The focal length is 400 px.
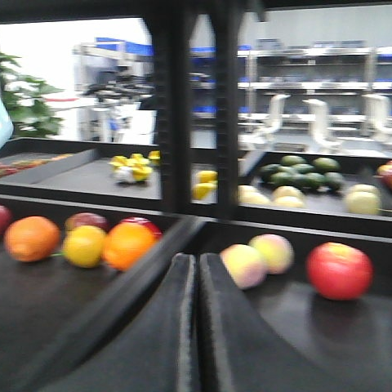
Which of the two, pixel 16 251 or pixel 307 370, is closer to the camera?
pixel 307 370

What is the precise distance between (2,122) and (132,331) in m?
0.314

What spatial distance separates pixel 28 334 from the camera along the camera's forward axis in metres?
0.598

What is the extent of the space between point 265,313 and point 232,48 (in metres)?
0.490

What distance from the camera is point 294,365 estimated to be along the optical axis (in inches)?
2.64

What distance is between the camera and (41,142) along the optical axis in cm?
189.3

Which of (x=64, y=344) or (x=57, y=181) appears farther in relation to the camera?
(x=57, y=181)

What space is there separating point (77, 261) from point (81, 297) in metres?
0.094

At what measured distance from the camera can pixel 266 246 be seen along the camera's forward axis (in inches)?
29.53

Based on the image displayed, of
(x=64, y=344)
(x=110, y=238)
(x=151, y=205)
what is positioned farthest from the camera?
(x=151, y=205)

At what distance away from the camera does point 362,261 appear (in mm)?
661

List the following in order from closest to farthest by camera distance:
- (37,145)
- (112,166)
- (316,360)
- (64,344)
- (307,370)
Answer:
(307,370) < (64,344) < (316,360) < (112,166) < (37,145)

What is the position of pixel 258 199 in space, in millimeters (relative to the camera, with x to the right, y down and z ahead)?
(150, 9, 973)

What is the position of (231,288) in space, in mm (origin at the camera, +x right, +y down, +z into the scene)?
(8, 22, 96)

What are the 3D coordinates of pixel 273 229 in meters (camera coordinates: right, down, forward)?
(0.153, 0.068, 0.811)

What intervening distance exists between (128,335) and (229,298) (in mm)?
25

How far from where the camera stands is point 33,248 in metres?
0.793

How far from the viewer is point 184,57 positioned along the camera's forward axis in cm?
83.9

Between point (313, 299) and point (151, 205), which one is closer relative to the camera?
point (313, 299)

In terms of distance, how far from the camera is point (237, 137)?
2.756ft

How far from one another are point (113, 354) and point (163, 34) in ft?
2.677

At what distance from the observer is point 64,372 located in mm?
430

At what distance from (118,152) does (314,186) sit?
2.915ft
